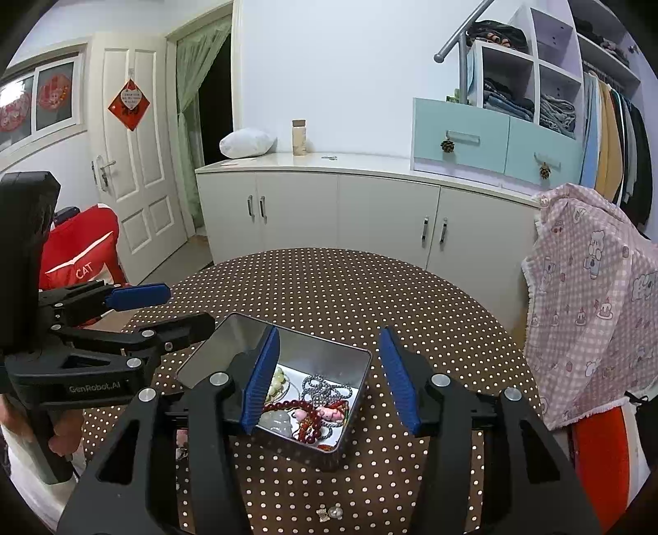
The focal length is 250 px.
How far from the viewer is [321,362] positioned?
225 mm

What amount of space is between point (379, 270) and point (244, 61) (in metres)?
1.616

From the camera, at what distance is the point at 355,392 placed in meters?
0.224

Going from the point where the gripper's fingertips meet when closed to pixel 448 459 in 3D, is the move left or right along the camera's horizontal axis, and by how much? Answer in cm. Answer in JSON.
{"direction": "right", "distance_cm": 2.8}

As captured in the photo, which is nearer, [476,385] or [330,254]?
[476,385]

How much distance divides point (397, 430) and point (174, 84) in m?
2.550

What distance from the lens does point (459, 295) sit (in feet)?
1.148

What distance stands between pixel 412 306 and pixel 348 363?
0.164 metres

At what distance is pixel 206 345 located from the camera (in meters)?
0.203

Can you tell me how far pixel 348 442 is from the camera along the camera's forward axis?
0.185 m

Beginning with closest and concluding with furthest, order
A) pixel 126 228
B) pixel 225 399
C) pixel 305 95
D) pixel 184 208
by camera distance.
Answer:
1. pixel 225 399
2. pixel 305 95
3. pixel 126 228
4. pixel 184 208

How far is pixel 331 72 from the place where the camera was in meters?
1.051

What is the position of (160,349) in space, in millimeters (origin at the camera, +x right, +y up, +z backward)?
(-85, -41, -104)

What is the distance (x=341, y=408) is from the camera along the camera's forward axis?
0.203 meters

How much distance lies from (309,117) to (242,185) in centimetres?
57.4

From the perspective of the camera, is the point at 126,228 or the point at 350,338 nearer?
the point at 350,338

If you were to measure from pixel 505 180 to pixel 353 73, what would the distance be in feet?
2.962

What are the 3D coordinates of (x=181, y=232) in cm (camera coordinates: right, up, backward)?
(-134.1, 33.1, -203.6)

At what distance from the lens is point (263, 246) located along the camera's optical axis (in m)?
1.189

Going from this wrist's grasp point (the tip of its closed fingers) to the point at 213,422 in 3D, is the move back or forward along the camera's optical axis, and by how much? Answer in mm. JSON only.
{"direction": "back", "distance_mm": 73}

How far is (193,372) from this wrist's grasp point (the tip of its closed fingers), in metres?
0.135

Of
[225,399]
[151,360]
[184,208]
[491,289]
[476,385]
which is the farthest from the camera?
[184,208]

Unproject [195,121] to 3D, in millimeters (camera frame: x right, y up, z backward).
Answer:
(-1275, 1416, -1910)

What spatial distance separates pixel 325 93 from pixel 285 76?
0.279 m

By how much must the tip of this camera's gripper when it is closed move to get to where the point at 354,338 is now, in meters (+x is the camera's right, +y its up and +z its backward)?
(0.030, -0.047, -0.164)

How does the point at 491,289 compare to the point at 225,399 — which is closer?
the point at 225,399

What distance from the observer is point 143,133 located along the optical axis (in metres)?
1.336
